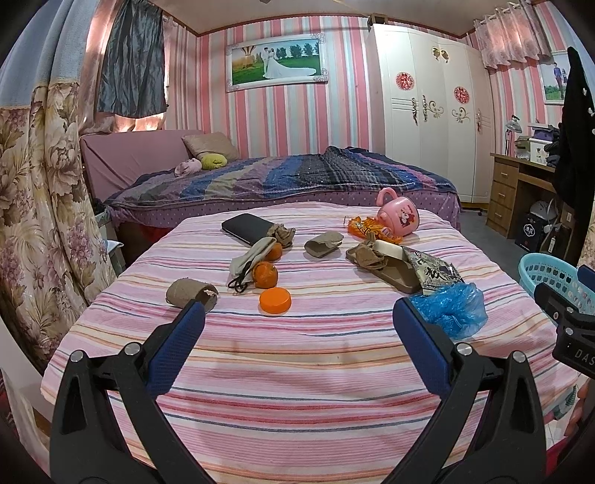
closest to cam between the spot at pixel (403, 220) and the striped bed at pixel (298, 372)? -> striped bed at pixel (298, 372)
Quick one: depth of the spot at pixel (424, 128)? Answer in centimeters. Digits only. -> 199.1
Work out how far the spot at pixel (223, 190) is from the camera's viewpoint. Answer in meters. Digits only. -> 1.088
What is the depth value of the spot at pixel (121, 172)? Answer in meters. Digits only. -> 1.339
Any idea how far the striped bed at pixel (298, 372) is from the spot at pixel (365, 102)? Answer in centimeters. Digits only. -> 307.2
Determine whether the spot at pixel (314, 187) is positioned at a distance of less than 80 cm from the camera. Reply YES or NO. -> NO
